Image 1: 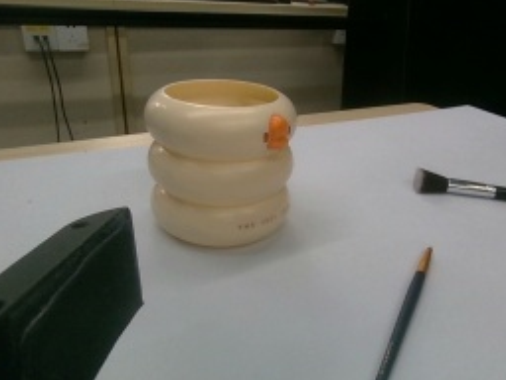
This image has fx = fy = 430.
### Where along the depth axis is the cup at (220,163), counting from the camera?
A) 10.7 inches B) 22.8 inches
A

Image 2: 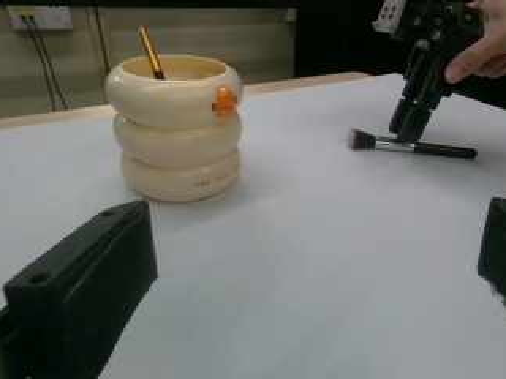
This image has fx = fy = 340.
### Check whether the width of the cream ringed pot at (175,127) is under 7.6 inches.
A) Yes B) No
A

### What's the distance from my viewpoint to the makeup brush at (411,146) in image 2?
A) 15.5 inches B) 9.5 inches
A

